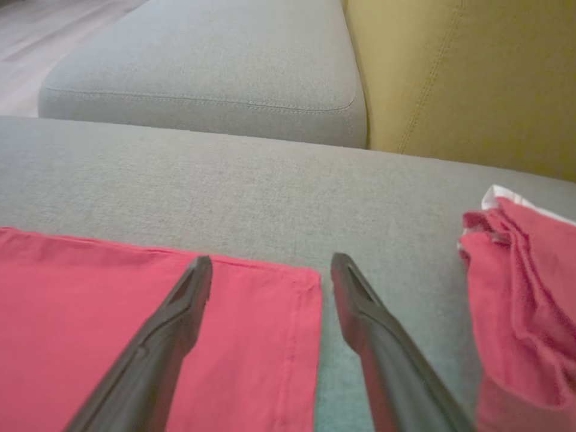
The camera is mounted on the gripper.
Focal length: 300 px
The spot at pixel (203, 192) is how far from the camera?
23.3 cm
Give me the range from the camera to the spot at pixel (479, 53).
33.9 cm
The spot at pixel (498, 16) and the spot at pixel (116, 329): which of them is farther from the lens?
the spot at pixel (498, 16)
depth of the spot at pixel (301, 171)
27.1 cm
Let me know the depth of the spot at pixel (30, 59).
138.4 cm
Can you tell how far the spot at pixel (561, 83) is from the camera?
34.2 cm
